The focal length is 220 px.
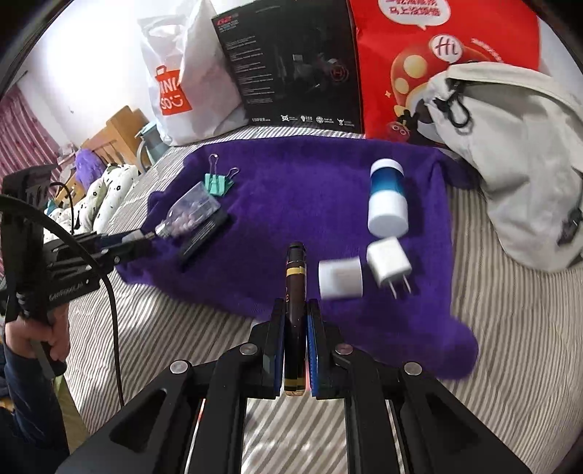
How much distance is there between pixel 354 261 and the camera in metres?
0.161

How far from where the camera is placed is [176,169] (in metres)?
0.367

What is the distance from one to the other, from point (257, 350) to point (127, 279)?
10.27 inches

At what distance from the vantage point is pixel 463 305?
148 mm

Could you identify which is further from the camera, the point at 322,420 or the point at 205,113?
the point at 205,113

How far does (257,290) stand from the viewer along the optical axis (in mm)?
194

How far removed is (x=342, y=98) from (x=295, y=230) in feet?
0.671

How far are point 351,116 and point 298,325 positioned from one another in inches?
11.60

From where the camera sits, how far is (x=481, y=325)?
5.26 inches

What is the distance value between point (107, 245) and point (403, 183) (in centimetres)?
29.2

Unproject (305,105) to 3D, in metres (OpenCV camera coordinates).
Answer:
(0.014, -0.217, 0.291)

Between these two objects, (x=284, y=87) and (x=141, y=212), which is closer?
(x=284, y=87)

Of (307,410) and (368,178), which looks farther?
(368,178)

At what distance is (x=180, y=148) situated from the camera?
418mm

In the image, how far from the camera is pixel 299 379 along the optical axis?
9.6 centimetres

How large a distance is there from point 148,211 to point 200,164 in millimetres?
102

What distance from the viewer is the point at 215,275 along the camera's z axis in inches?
8.38

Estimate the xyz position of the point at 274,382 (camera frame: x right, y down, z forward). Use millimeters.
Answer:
(-8, 47, 68)

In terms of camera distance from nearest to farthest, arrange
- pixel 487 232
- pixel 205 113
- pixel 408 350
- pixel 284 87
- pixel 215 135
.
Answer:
pixel 408 350
pixel 487 232
pixel 284 87
pixel 205 113
pixel 215 135

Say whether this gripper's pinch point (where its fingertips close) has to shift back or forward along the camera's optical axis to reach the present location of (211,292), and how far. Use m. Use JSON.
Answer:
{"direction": "forward", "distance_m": 0.037}

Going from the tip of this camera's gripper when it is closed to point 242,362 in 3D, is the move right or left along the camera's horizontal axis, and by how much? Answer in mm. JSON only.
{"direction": "left", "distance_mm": 20}

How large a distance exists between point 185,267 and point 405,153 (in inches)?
10.70

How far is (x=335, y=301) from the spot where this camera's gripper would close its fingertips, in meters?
0.054

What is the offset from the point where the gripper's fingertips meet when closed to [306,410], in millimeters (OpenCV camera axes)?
(7, 85, 8)

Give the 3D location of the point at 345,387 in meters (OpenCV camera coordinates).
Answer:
(0.017, 0.048, 0.065)

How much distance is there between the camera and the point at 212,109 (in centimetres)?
32.3

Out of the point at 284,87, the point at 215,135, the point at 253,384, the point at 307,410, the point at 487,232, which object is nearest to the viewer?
the point at 253,384
